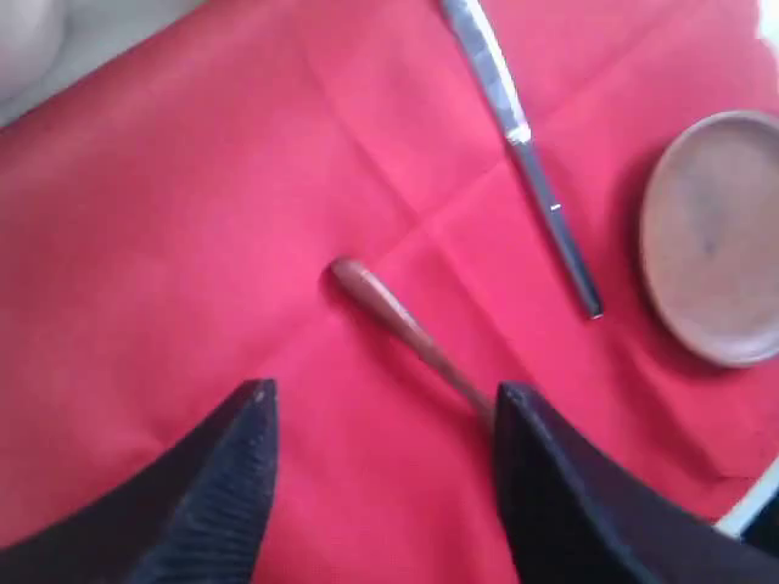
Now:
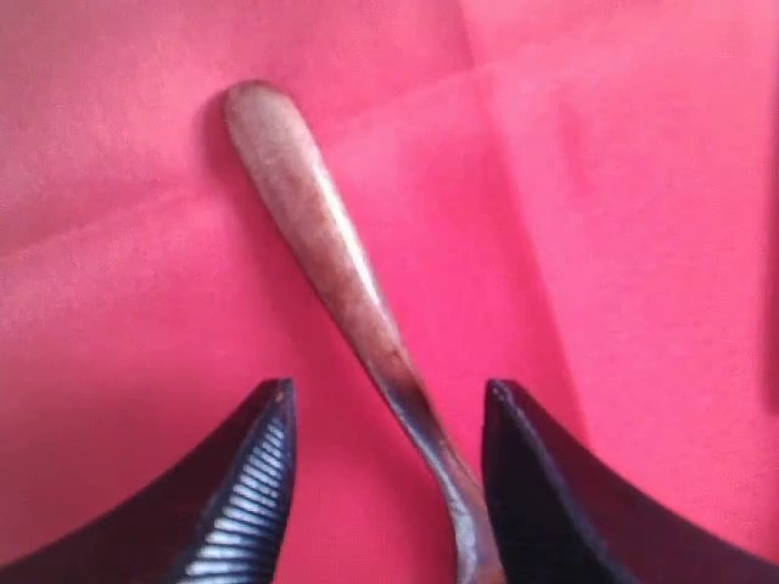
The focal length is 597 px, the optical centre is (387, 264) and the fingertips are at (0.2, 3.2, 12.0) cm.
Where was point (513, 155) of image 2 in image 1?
[446, 252]
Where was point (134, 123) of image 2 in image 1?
[293, 290]
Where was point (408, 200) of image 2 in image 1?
[414, 284]
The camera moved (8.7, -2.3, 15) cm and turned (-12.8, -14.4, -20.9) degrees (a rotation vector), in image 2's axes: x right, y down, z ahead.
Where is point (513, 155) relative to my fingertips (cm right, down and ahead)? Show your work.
In image 1: (446, 252)
Lens distortion: small
Without the rotation = (446, 252) rotated by (12.8, 14.4, 20.9) degrees = (632, 166)
Disparity in x = 632 - 513 = 119 px
Pixels from centre = 632 - 387 = 245 px
Depth = (focal length · move right - pixels from centre · move ahead) / disparity = (597 · 8.7 - 245 · 15) / 119 = (5193.9 - 3675) / 119 = 1518.9 / 119 = 12.8 cm
Right of the camera = (x - centre x) · depth / focal length = (513 - 387) · 12.8 / 597 = 2.7 cm
Down from the camera = (y - centre y) · depth / focal length = (155 - 264) · 12.8 / 597 = -2.3 cm
From the fingertips = (right, down, depth) - fingertips = (2.7, -2.3, 12.8) - (0.2, 3.2, 12.0) = (2.5, -5.5, 0.8) cm
Between the fingers? no
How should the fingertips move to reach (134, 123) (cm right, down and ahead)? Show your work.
In image 1: (293, 290)
Lens distortion: small
Without the rotation = (293, 290) rotated by (12.8, 14.4, 20.9) degrees = (462, 150)
Disparity in x = 462 - 134 = 328 px
Pixels from centre = 462 - 387 = 75 px
Depth = (focal length · move right - pixels from centre · move ahead) / disparity = (597 · 8.7 - 75 · 15) / 328 = (5193.9 - 1125) / 328 = 4068.9 / 328 = 12.4 cm
Right of the camera = (x - centre x) · depth / focal length = (134 - 387) · 12.4 / 597 = -5.3 cm
Down from the camera = (y - centre y) · depth / focal length = (123 - 264) · 12.4 / 597 = -2.9 cm
From the fingertips = (right, down, depth) - fingertips = (-5.3, -2.9, 12.4) - (0.2, 3.2, 12.0) = (-5.5, -6.1, 0.4) cm
Between the fingers? no
